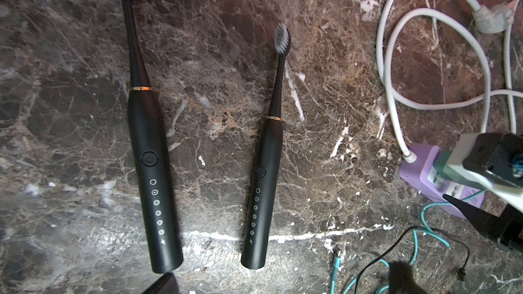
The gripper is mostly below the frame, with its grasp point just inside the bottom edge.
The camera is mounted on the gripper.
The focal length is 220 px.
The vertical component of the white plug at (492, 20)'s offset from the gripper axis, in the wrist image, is 117 millimeters up.
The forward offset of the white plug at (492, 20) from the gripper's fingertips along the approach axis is 292 millimeters.
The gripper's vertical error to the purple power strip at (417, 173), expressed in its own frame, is 49 millimeters down.
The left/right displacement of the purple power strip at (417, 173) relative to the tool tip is 173 millimeters to the right.
